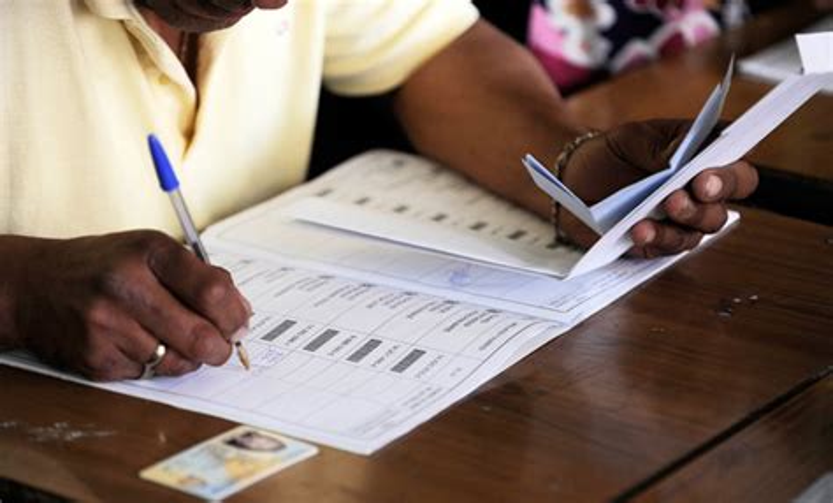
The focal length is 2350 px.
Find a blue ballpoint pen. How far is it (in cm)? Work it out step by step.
Position in the image: (183, 215)
Endpoints: (150, 134), (248, 368)
Size in pixels = √((248 − 150)² + (368 − 134)²) = 254 px
Real size ≈ 13.8 cm
Distance = focal length × real size ÷ size in pixels = 2350 × 13.8 ÷ 254 = 127.7 cm
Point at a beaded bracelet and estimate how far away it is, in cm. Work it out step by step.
Position in the image: (557, 174)
Endpoints: (556, 241), (575, 138)
Size in pixels = √((575 − 556)² + (241 − 138)²) = 105 px
Real size ≈ 6.6 cm
Distance = focal length × real size ÷ size in pixels = 2350 × 6.6 ÷ 105 = 147.7 cm
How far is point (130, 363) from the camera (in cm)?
125.3
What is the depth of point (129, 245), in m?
1.255
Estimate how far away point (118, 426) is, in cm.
121.5
